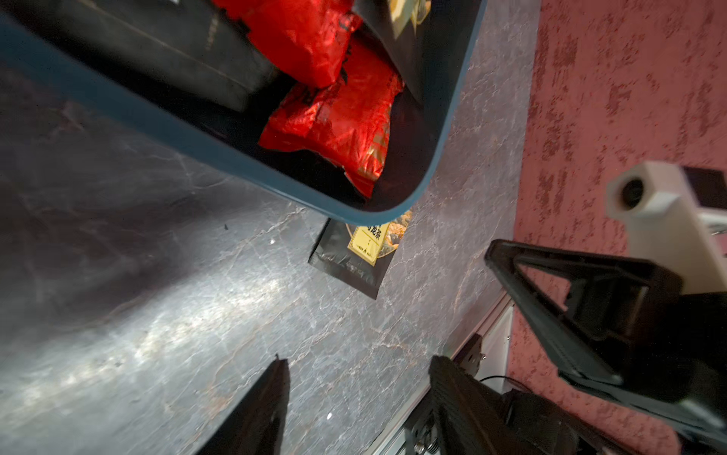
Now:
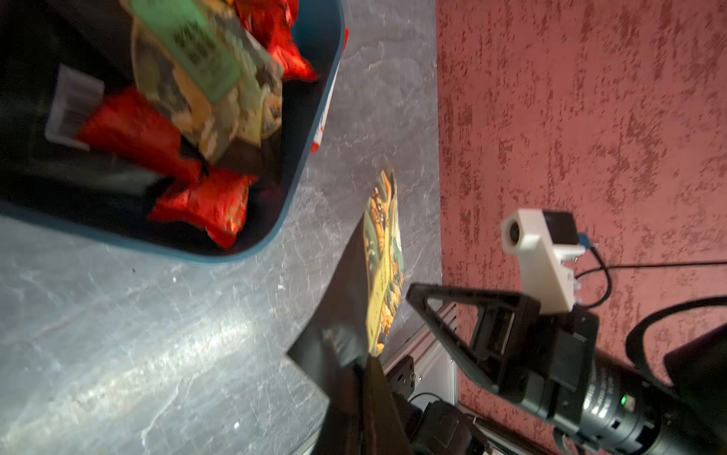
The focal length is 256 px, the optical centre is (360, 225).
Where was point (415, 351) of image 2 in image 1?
[482, 329]
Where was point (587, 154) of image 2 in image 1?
out of view
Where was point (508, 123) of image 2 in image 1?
[631, 61]
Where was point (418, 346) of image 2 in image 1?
[484, 324]
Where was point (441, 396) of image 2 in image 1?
[495, 373]
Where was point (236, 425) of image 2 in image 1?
[329, 416]
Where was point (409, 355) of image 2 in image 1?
[477, 333]
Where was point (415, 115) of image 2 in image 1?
[516, 46]
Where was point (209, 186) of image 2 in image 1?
[348, 98]
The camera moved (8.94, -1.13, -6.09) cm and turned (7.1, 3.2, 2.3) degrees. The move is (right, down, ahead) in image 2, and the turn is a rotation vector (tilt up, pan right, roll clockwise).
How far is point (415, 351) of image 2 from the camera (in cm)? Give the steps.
Match in image 1: (482, 329)
Lens distortion: small, but non-square pixels can throw off triangulation
Estimated depth ≈ 49.3 cm
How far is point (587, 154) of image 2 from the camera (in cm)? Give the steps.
Match in image 1: out of view, so can't triangulate
Estimated depth ≈ 42.1 cm
